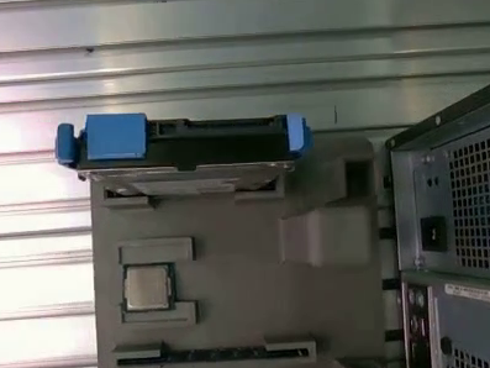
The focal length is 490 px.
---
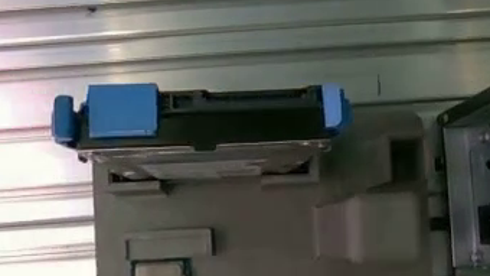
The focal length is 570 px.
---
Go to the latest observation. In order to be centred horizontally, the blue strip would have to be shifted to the right.
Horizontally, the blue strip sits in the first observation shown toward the left.
